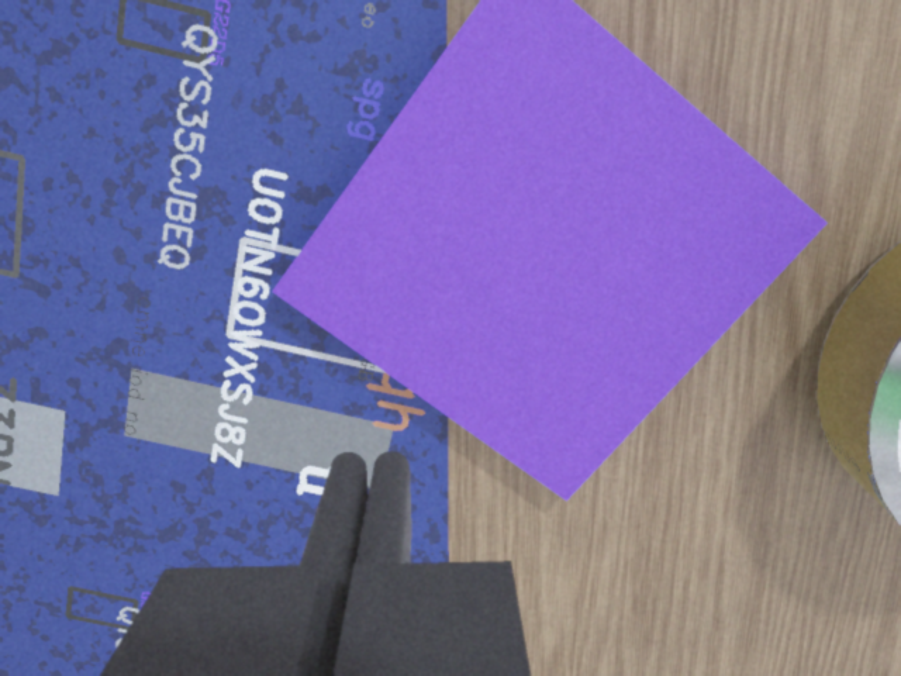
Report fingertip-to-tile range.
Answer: about 9.1 centimetres
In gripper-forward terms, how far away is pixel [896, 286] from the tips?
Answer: about 6.7 centimetres
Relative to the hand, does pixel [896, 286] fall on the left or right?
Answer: right
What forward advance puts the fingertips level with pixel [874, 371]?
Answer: about 5.8 centimetres
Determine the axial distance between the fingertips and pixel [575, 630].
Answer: about 9.3 centimetres
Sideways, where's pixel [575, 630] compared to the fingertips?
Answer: 5.0 centimetres right
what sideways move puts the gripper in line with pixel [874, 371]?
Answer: 10.6 centimetres right
